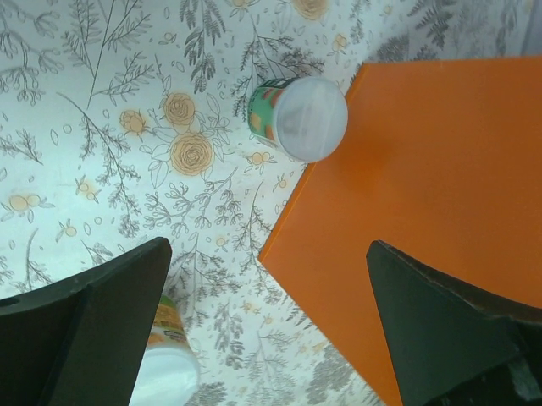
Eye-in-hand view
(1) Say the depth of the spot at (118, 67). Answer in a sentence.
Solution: Along the camera's viewing axis, the spot at (118, 67) is 25.1 centimetres out.
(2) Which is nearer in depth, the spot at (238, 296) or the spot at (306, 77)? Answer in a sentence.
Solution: Between the spot at (238, 296) and the spot at (306, 77), the lens is nearest to the spot at (306, 77).
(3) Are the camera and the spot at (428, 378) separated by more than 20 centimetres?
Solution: No.
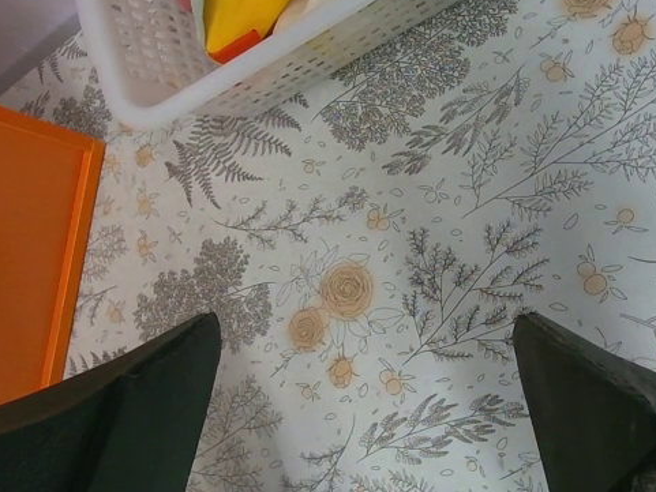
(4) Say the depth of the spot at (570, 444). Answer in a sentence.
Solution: Along the camera's viewing axis, the spot at (570, 444) is 10.5 centimetres out.
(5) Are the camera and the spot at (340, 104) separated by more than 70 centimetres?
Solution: No.
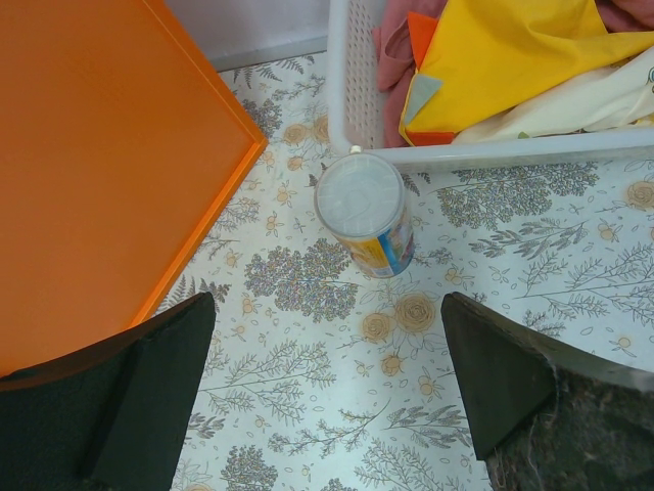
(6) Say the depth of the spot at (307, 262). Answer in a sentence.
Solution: Along the camera's viewing axis, the spot at (307, 262) is 43.3 centimetres out.
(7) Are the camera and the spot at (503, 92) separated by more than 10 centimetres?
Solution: Yes.
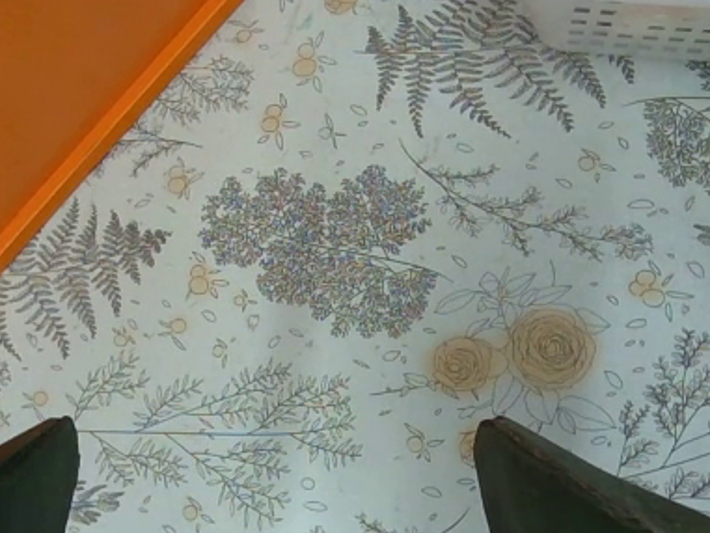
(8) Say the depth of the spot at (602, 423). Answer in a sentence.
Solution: Along the camera's viewing axis, the spot at (602, 423) is 33.5 centimetres out.
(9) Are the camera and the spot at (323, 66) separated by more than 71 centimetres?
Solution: No.
